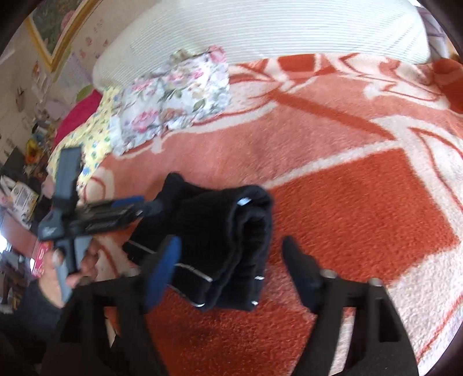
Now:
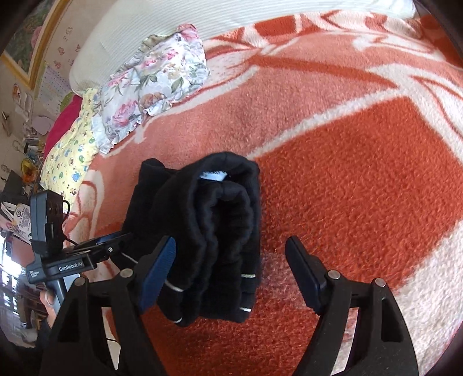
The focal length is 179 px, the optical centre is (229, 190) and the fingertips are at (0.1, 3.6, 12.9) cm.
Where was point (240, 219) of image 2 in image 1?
[260, 236]
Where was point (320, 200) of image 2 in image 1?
[314, 230]
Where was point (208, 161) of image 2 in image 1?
[246, 191]
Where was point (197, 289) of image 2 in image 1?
[219, 283]
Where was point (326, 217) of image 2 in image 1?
[317, 243]
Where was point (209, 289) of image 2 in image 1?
[227, 285]
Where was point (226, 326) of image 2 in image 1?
[227, 323]
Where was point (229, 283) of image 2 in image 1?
[243, 282]
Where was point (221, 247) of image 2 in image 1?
[243, 254]
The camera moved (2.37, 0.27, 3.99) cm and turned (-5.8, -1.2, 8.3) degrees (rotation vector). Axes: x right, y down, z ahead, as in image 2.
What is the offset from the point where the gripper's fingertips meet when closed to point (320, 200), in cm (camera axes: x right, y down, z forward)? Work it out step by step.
Match in image 1: (314, 230)
Lens distortion: too large to triangulate
Depth ≈ 13.2 cm
Right of the camera ≈ 7.4 cm
Down from the camera ≈ 0.8 cm
Offset = (right, down, depth) - fingertips = (7.4, 0.8, 13.2) - (0.1, 3.6, 12.9) = (7.3, -2.8, 0.3) cm
Between the fingers? no
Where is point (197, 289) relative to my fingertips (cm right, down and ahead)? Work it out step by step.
Match in image 1: (219, 283)
Lens distortion: too large to triangulate
Depth ≈ 11.9 cm
Right of the camera ≈ -2.4 cm
Down from the camera ≈ 7.6 cm
Offset = (right, down, depth) - fingertips = (-2.4, 7.6, 11.9) - (0.1, 3.6, 12.9) = (-2.5, 4.0, -1.0) cm
Between the fingers? no
